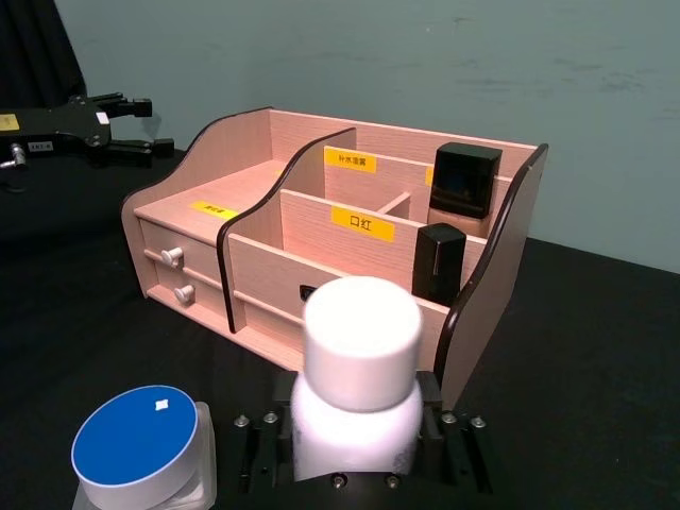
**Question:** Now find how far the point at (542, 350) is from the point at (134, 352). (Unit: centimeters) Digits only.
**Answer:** 30.9

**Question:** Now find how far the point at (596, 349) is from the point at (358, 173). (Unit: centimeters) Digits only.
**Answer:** 23.0

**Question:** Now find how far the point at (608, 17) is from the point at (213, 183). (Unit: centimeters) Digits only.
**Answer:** 39.0

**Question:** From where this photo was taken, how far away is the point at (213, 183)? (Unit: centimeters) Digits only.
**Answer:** 39.7

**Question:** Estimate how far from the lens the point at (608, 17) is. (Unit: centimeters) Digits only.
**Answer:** 37.2

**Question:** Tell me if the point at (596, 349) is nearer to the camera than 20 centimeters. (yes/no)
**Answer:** No

